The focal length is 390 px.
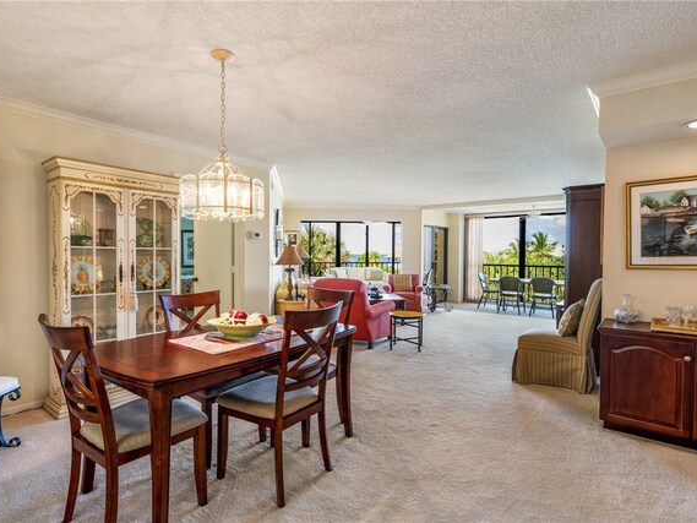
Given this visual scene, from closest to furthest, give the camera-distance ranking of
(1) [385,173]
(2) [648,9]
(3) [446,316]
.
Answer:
(2) [648,9] → (1) [385,173] → (3) [446,316]

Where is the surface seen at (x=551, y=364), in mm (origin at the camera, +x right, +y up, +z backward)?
(1940, -983, -3773)

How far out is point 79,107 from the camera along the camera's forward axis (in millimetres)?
2954

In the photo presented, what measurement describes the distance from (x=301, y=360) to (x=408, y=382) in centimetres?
203

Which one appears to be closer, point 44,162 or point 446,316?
point 44,162

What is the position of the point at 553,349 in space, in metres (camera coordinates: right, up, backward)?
(1.95, -0.84, -3.77)

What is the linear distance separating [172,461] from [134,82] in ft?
8.09

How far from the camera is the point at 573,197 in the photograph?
444cm

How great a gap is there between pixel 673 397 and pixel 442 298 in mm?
7493

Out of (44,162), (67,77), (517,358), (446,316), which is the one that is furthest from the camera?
(446,316)

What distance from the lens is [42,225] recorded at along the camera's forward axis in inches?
119

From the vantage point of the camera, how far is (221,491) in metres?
2.05

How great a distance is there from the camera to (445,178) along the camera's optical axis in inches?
233

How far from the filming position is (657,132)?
271 centimetres

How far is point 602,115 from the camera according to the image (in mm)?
2752

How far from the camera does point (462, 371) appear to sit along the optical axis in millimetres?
4224

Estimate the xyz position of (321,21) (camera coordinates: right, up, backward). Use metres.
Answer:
(-0.13, 1.17, -1.89)

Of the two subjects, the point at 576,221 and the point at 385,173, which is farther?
the point at 385,173

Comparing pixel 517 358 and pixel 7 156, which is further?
pixel 517 358

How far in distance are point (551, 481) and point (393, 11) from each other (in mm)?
2601

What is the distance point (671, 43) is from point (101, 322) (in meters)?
4.34

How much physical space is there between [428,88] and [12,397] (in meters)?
3.66

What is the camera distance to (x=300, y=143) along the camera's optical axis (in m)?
4.05
